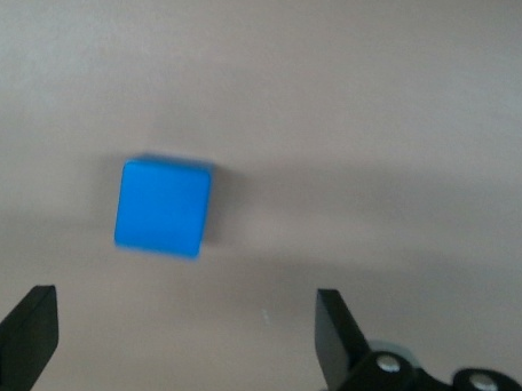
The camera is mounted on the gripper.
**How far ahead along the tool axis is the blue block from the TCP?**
The approach depth from the fingertips to the blue block is about 91 millimetres.

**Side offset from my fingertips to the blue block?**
The side offset from the fingertips to the blue block works out to 19 millimetres to the left.

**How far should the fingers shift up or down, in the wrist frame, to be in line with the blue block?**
Viewed through the wrist-mounted camera, the blue block is displaced vertically from the gripper's boresight by 20 millimetres up.

